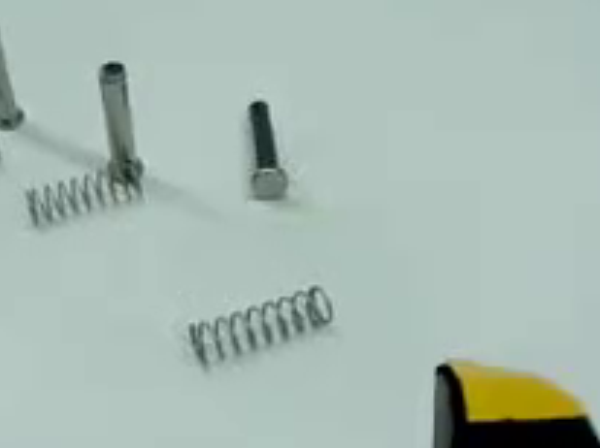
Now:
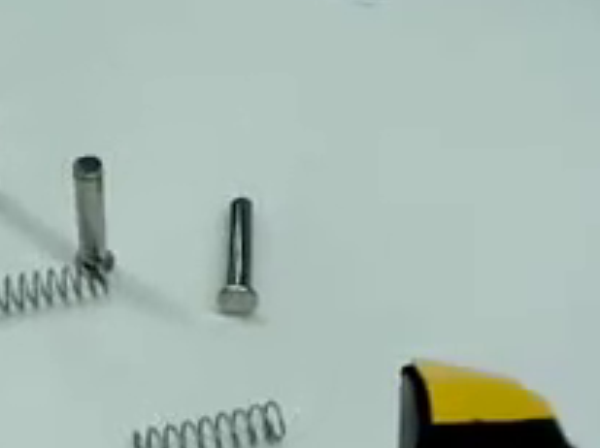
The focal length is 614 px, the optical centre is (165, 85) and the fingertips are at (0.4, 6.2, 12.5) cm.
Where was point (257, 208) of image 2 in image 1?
[274, 111]
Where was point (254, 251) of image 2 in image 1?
[278, 147]
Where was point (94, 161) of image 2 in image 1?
[118, 67]
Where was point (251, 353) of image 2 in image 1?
[290, 239]
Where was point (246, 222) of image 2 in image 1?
[265, 123]
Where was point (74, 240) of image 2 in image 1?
[105, 151]
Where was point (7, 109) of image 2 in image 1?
[27, 54]
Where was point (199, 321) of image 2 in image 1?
[235, 212]
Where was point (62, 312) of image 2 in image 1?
[101, 215]
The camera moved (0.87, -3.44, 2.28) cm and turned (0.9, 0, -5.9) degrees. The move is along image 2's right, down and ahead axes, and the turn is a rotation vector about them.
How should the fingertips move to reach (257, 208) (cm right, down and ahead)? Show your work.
Match in image 1: (274, 111)
Lens distortion: small
Corrected for the turn = (274, 111) rotated by (-0.9, 0, 5.9) degrees = (270, 132)
Shift in y = 132 − 208 = -76 px
Pixels from centre = 132 − 85 = 47 px
Depth = (focal length × move down − pixels from centre × move ahead) ÷ shift = (614 × (-3.44) − 47 × 2.28) ÷ (-76) = (-2112.16 − 107.16) ÷ (-76) = -2219.32 ÷ (-76) = 29.2 cm
Right of the camera ≈ 4.5 cm
Down from the camera ≈ 6.0 cm
From the fingertips = (right, down, depth) − fingertips = (4.5, 6.0, 29.2) − (0.4, 6.2, 12.5) = (4.1, -0.2, 16.7) cm
If I closed now, would that point be between the fingertips? no
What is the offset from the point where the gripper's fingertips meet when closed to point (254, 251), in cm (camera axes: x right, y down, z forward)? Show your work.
Match in image 1: (278, 147)
Lens distortion: small
Corrected for the turn = (278, 147) rotated by (-0.9, 0, 5.9) degrees = (271, 168)
Shift in y = 168 − 251 = -83 px
Pixels from centre = 168 − 85 = 83 px
Depth = (focal length × move down − pixels from centre × move ahead) ÷ shift = (614 × (-3.44) − 83 × 2.28) ÷ (-83) = (-2112.16 − 189.24) ÷ (-83) = -2301.4 ÷ (-83) = 27.7 cm
Right of the camera ≈ 4.2 cm
Down from the camera ≈ 7.8 cm
From the fingertips = (right, down, depth) − fingertips = (4.2, 7.8, 27.7) − (0.4, 6.2, 12.5) = (3.8, 1.6, 15.2) cm
If I closed now, would that point be between the fingertips? no
